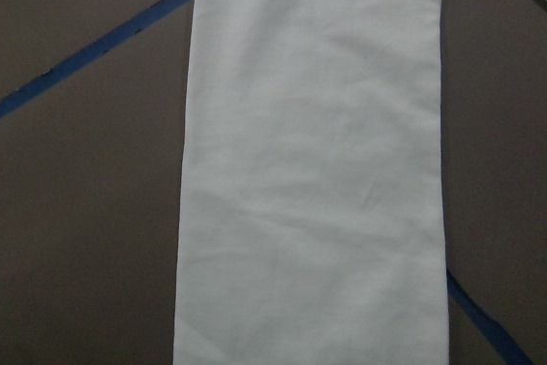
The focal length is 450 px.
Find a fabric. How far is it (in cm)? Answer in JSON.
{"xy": [311, 268], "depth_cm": 21.2}
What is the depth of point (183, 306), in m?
0.210
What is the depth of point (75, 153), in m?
0.232
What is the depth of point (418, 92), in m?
0.232
